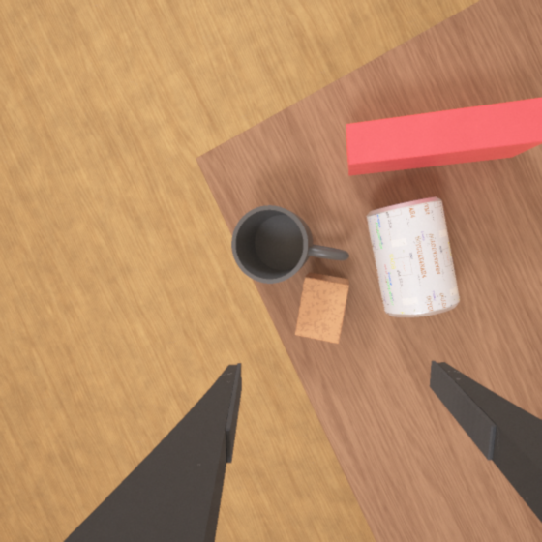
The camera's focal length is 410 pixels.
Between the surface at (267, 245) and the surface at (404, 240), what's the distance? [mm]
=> 158 millimeters
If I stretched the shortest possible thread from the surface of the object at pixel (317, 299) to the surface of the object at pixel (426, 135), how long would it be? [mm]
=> 115 millimeters
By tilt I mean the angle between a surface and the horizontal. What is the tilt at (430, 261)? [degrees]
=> 17 degrees
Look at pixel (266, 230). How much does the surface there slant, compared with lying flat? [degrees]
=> 0 degrees
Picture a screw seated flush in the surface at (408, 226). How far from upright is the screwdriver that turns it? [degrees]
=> 4 degrees
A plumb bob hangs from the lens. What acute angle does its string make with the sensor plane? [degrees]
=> 78 degrees
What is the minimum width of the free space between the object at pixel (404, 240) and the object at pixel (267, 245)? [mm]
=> 25 millimeters
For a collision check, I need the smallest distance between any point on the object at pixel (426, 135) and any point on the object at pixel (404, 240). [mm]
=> 36 millimeters
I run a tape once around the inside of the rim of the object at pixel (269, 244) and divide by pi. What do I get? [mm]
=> 67 millimeters
